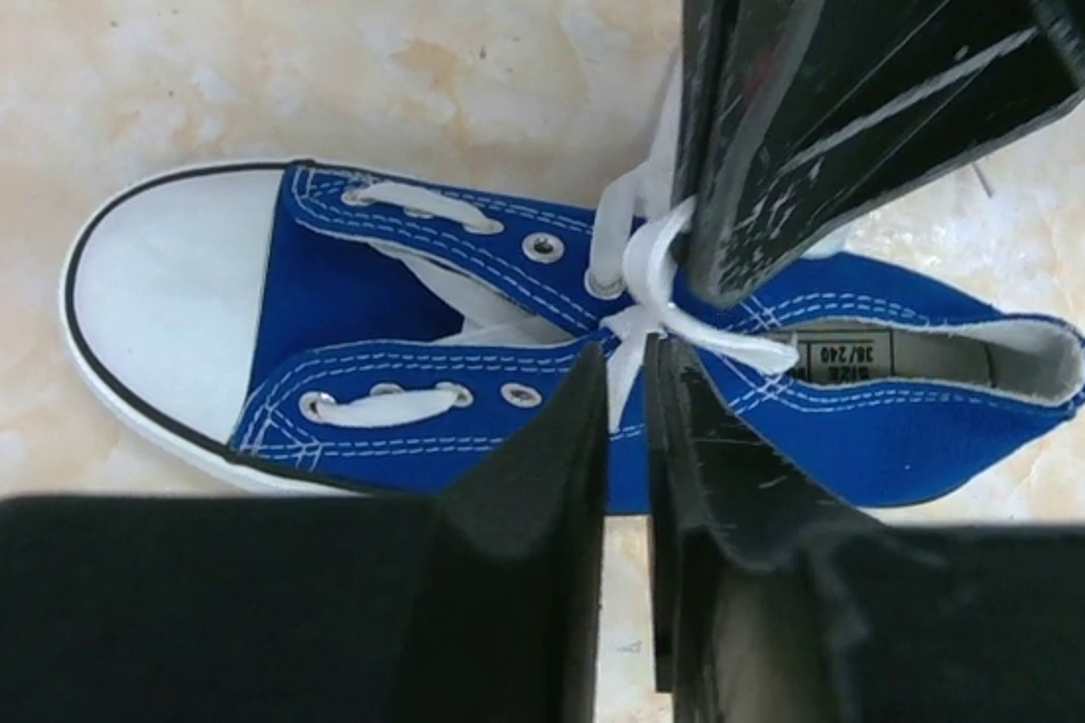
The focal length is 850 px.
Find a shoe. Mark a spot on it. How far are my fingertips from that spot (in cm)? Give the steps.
Where the fingertips would meet: pixel (636, 361), depth ≈ 14.9 cm
Shoe: pixel (335, 318), depth ≈ 20.7 cm
Ahead = object depth - fingertip depth = 20.7 - 14.9 = 5.8 cm
Right of the fingertips ≈ -7.3 cm
Down from the fingertips ≈ -0.3 cm
Distance = √(ahead² + right² + down²) = √(5.8² + (-7.3)² + (-0.3)²) = 9.3 cm
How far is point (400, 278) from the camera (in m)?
0.209
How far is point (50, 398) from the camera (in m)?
0.235
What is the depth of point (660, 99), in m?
0.272
